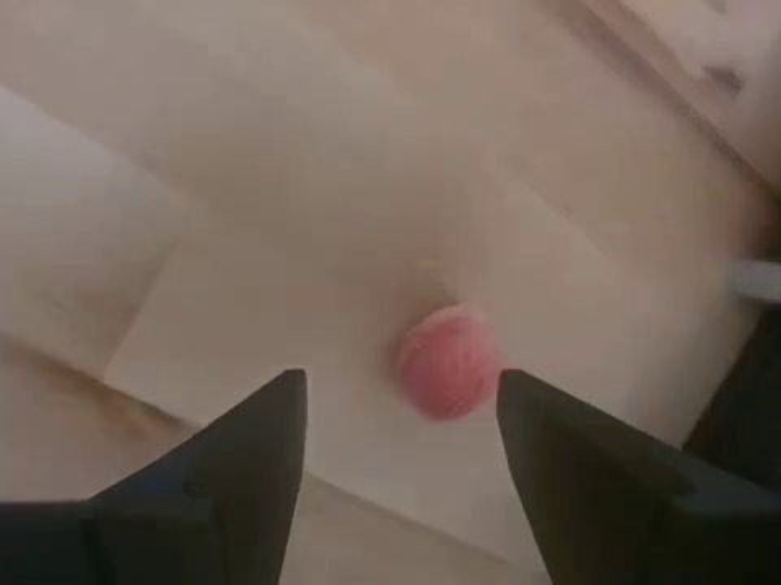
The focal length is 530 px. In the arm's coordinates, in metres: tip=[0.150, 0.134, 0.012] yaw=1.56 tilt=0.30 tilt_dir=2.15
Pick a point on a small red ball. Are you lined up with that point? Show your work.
Small red ball: pixel (446, 361)
Going straight down, the gripper lands at: (371, 345)
Gap right in the image ≈ 0.019 m
Gap up in the image ≈ -0.004 m
Image right, in the arm's axes = (cos(yaw), sin(yaw)) = (cos(1.56), sin(1.56)) = (0.011, 1.000)
Image up, in the arm's axes = (-sin(yaw), cos(yaw)) = (-1.000, 0.011)
Move = gap right · image right + gap up · image up = 0.019 · (0.011, 1.000) + (-0.004) · (-1.000, 0.011) = (0.004, 0.019) m
Target = tip + move = (0.150, 0.134) + (0.004, 0.019) = (0.154, 0.153) m
Distance to move = √(0.004² + 0.019²) = 0.019 m
Lined up (within 0.02 m)? 0.019 < 0.02, so yes
